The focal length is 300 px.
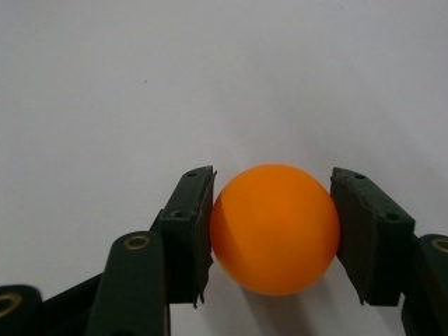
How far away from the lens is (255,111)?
15.0cm

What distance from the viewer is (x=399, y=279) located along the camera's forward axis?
6.9cm

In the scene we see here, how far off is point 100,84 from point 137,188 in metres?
0.07

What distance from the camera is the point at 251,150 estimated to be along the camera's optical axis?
0.464 ft

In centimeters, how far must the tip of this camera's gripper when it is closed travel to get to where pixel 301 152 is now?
3.7

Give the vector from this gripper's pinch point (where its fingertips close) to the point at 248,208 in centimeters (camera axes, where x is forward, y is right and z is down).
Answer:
(-3.1, -0.9, 0.2)

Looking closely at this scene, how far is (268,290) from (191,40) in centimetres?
14.5

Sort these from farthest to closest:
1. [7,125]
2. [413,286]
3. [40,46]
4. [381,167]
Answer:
[40,46], [7,125], [381,167], [413,286]

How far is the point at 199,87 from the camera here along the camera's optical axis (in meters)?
0.16

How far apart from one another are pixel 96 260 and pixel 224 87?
10.1cm

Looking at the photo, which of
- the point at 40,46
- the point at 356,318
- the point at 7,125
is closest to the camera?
the point at 356,318

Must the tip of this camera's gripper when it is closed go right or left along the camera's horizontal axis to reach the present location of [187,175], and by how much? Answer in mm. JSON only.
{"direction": "left", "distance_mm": 27}

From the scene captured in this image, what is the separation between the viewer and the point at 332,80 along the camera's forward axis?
0.15 m

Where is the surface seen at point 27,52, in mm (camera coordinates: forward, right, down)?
(180, -113, -66)

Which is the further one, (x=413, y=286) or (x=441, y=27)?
(x=441, y=27)

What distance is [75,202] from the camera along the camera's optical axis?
13.9cm

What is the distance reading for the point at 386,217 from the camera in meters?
0.07

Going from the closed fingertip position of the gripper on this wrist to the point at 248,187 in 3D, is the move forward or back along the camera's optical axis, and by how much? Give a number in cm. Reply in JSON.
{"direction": "back", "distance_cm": 2.8}

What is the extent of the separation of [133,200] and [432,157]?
0.14 meters

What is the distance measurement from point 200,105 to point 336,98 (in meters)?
0.07

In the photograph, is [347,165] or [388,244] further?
[347,165]

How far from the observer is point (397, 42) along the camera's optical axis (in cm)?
16.2

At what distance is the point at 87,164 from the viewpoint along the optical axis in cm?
14.6

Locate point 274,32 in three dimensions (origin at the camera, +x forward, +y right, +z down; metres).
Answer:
(0.172, 0.029, -0.077)

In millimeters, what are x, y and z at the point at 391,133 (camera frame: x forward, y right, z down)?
(138, 79, -16)

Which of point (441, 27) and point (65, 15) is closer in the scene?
point (441, 27)

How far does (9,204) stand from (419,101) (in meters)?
0.20
